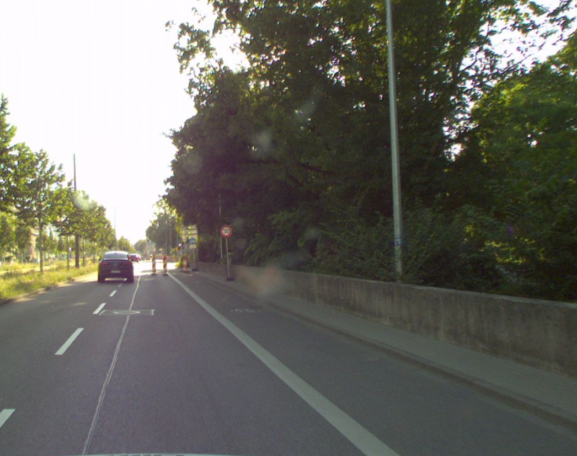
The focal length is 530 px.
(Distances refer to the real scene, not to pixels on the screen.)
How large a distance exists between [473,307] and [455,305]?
43 cm

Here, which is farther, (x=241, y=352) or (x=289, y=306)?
(x=289, y=306)

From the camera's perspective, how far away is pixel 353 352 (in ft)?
28.8

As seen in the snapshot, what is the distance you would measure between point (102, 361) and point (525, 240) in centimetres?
768

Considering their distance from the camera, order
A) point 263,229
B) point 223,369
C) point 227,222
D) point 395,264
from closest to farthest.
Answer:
point 223,369, point 395,264, point 263,229, point 227,222

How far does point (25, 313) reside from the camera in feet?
41.5

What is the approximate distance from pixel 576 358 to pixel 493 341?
1.38 m

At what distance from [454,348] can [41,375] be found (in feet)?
19.1

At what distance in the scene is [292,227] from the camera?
22814 mm

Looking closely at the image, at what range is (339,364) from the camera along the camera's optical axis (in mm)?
7773

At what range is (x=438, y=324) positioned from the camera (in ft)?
30.7

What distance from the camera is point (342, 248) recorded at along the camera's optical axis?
16.4m

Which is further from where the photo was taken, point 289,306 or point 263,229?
point 263,229

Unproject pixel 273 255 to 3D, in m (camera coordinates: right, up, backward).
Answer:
(-0.86, -1.16, -23.57)

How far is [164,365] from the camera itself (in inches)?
284

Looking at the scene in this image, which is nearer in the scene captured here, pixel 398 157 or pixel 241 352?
pixel 241 352

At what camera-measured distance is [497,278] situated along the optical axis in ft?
40.8

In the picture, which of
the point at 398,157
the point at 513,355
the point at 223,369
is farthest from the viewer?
the point at 398,157

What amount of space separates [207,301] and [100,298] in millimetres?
3854

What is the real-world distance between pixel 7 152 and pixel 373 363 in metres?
15.3

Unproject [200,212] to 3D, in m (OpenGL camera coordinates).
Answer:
(-7.28, 1.27, -42.84)

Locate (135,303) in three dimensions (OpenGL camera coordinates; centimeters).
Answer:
(-488, -239, -1646)

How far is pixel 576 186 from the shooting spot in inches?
416
